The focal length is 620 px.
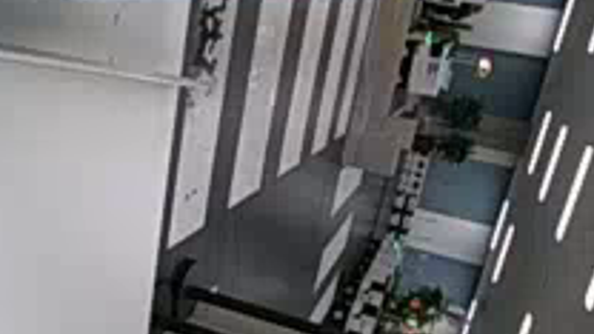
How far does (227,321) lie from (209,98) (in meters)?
1.258

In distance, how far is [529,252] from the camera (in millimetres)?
10076

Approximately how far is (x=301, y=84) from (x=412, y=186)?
11500mm

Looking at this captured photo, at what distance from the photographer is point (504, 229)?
532.67 inches

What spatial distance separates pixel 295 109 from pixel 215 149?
1353 mm

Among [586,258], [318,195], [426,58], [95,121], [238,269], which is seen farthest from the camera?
[426,58]

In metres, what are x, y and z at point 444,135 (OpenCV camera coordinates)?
(3.335, -0.685, 15.127)

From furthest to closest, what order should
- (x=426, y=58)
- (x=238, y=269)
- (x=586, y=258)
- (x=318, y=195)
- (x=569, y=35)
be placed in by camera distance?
(x=569, y=35)
(x=426, y=58)
(x=586, y=258)
(x=318, y=195)
(x=238, y=269)

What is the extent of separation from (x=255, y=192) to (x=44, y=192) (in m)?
3.391

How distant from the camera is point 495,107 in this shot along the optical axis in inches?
589.33

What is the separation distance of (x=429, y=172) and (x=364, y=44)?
31.481ft

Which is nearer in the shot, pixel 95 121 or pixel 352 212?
pixel 95 121

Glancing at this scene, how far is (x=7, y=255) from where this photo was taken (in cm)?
41.6

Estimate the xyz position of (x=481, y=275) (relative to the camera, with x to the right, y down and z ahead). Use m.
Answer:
(4.288, 2.604, 15.182)

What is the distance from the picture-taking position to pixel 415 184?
15.339 metres

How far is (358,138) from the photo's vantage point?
22.643ft

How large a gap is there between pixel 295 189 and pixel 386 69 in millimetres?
2990

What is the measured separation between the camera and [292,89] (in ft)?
13.348

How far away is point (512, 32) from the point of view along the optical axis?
1475.1cm

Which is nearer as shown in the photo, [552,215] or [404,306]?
[552,215]

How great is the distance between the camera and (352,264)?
1114.4cm

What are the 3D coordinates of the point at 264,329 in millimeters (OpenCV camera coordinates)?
(-179, 877, 3279)

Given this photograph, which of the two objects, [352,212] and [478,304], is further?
[478,304]
